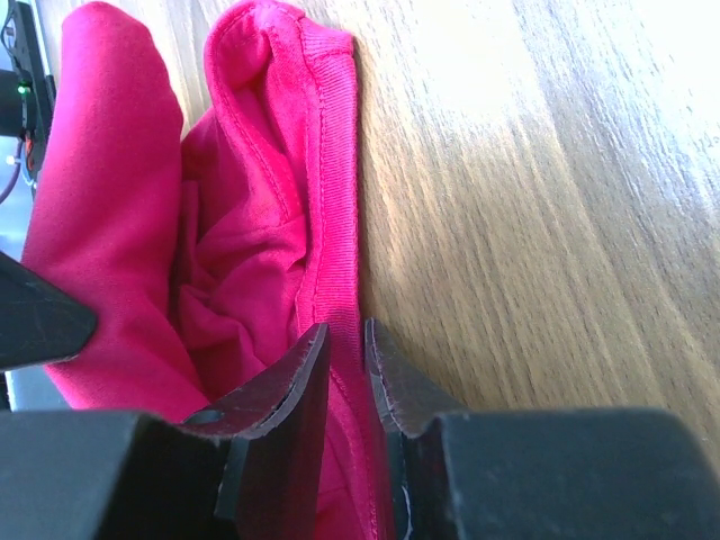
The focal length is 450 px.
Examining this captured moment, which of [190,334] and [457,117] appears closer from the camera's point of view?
[457,117]

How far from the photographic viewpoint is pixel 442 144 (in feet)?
0.412

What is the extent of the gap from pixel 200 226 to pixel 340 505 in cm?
11.9

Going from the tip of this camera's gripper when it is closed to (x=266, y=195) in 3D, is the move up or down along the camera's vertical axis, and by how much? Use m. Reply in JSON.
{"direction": "up", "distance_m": 0.046}

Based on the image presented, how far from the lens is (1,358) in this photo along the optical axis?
0.329 feet

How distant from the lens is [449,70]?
4.77 inches

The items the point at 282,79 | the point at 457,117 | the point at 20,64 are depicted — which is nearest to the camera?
the point at 457,117

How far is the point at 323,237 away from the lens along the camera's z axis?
0.150 m

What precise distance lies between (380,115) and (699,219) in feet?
0.293

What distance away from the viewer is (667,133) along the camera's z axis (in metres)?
0.089

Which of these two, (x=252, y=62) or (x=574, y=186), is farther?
(x=252, y=62)

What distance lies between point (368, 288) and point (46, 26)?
1.457ft

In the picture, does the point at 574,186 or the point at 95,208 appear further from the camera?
the point at 95,208

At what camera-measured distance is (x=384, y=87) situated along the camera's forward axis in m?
0.138

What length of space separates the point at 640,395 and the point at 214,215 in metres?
0.155

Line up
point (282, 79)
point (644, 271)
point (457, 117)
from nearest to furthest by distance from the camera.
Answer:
point (644, 271), point (457, 117), point (282, 79)

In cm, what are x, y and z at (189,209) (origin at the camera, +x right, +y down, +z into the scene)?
(-7.0, -2.6, 18.0)

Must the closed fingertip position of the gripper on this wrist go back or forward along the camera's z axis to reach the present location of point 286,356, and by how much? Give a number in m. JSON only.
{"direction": "back", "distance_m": 0.038}

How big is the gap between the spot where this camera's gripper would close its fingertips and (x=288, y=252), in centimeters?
3.5

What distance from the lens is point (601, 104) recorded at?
97mm

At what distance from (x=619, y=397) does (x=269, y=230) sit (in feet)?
0.378

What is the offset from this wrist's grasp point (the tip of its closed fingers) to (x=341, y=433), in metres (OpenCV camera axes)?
(-0.002, 0.035, 0.001)

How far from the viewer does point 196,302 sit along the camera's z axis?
6.72 inches

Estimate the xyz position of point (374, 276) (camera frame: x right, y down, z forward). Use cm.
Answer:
(0.4, 0.1, 14.9)

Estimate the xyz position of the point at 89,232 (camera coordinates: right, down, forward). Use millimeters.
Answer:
(-79, -12, 128)

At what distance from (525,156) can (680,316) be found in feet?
0.161

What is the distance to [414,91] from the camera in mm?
130
